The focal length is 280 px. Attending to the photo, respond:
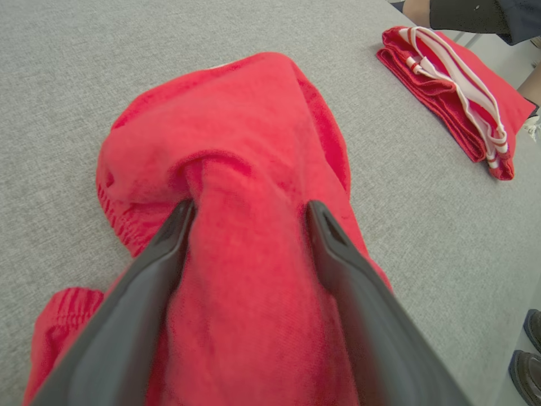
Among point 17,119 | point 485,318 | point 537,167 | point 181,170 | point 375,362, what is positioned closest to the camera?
point 375,362

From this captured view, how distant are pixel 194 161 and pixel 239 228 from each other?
27 millimetres

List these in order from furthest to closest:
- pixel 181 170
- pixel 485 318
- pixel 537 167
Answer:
pixel 537 167
pixel 485 318
pixel 181 170

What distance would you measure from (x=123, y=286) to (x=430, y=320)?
196 mm

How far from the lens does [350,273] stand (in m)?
0.08

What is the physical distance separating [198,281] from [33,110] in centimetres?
15.2

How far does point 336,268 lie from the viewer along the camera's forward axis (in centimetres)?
8.1

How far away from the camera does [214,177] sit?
8.3 centimetres

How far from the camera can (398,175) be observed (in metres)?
0.23

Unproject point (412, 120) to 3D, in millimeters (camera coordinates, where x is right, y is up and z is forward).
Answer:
(134, 79, 272)

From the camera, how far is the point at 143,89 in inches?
6.80

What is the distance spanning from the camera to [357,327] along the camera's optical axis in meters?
0.07

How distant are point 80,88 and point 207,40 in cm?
11.2

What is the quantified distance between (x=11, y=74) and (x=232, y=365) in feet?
0.68

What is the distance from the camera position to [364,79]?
27.3 centimetres

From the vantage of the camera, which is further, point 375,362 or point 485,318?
point 485,318

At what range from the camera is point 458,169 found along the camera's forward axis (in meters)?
0.27

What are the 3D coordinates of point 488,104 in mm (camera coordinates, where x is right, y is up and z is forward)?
(207, 94, 274)

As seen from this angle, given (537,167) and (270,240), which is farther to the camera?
(537,167)

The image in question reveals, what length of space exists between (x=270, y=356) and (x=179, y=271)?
34 millimetres

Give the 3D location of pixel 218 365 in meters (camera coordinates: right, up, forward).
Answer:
(-0.013, -0.042, 0.070)

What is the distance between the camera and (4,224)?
11.2 cm

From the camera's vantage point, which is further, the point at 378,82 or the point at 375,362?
the point at 378,82
